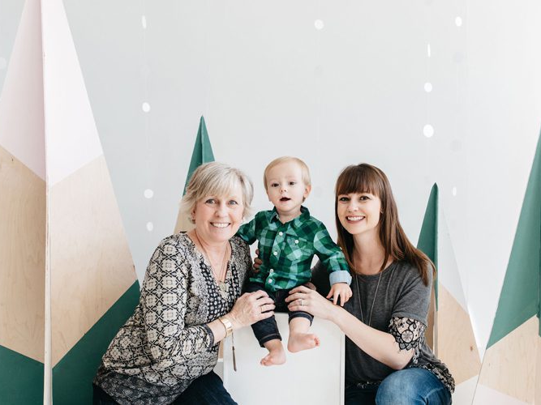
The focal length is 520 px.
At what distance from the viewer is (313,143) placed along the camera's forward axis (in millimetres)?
2486

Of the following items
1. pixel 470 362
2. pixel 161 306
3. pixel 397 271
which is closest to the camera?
pixel 161 306

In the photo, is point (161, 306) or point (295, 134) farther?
point (295, 134)

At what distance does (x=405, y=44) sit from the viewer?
2.47 m

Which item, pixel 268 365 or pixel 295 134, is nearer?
pixel 268 365

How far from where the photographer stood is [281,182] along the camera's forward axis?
1.71 m

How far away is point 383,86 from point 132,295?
1482mm

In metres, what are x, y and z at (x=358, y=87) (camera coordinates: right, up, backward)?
(0.42, 0.55, -2.48)

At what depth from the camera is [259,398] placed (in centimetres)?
162

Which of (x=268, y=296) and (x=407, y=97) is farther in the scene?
(x=407, y=97)

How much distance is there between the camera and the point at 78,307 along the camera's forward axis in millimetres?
1766

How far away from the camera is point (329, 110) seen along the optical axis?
2487mm

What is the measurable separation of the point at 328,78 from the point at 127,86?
0.95 metres

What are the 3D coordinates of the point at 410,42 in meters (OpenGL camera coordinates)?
(0.67, 0.77, -2.48)

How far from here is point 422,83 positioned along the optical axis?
248 centimetres

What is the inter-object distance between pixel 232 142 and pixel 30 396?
1.35m

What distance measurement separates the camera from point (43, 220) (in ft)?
5.27

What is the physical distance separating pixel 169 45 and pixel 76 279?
1.25m

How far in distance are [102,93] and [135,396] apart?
1.47 meters

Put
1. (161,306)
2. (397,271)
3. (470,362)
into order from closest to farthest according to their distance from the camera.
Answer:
(161,306) → (397,271) → (470,362)

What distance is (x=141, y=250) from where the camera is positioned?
8.26 ft

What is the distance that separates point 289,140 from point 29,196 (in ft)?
4.09

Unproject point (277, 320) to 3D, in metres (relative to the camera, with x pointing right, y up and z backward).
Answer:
(0.02, -0.37, -1.61)
